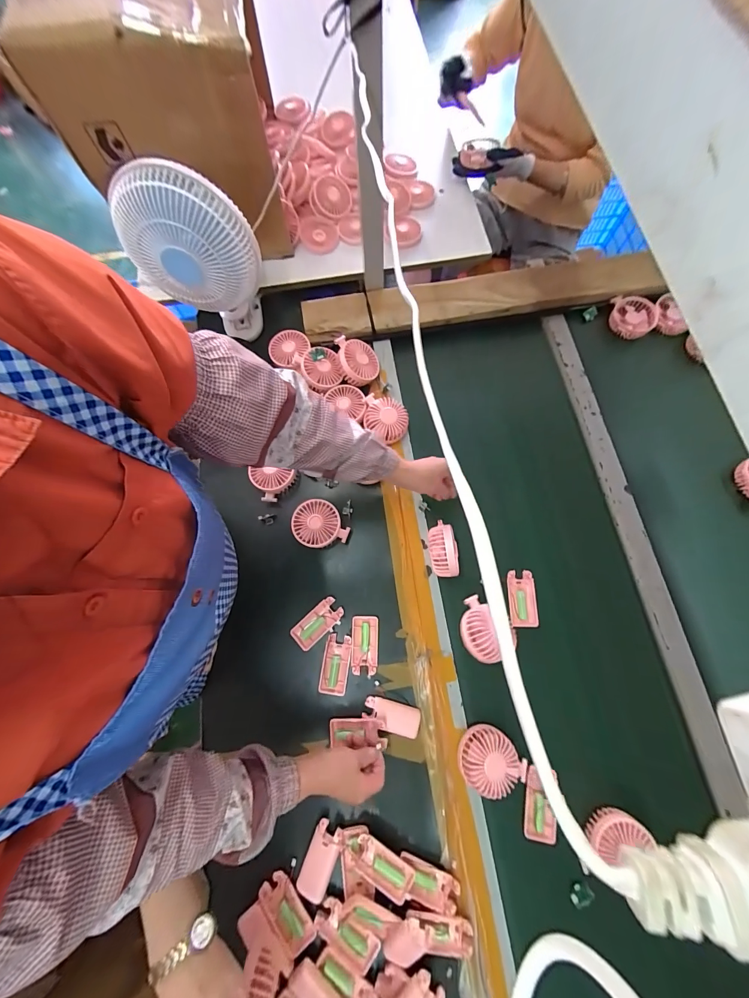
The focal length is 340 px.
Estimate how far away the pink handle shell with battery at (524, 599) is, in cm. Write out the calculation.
Edge pixels: (523, 570), (528, 628)
Physical span ~ 10.4 cm
Apparent span = sqrt((528 - 523)**2 + (628 - 570)**2) = 58 px
Distance from the camera = focal length * physical span / apparent span = 340 * 10.4 / 58 = 61.0 cm
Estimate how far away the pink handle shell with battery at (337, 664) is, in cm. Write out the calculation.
Edge pixels: (335, 632), (324, 694)
Physical span ~ 11.0 cm
Apparent span = sqrt((335 - 324)**2 + (694 - 632)**2) = 63 px
Distance from the camera = focal length * physical span / apparent span = 340 * 11.0 / 63 = 59.4 cm
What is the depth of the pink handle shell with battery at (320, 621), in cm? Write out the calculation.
Edge pixels: (298, 645), (341, 606)
Physical span ~ 10.2 cm
Apparent span = sqrt((341 - 298)**2 + (645 - 606)**2) = 58 px
Distance from the camera = focal length * physical span / apparent span = 340 * 10.2 / 58 = 59.8 cm
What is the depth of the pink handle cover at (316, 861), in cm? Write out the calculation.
Edge pixels: (328, 820), (302, 896)
Physical span ~ 12.0 cm
Apparent span = sqrt((328 - 302)**2 + (896 - 820)**2) = 80 px
Distance from the camera = focal length * physical span / apparent span = 340 * 12.0 / 80 = 51.0 cm
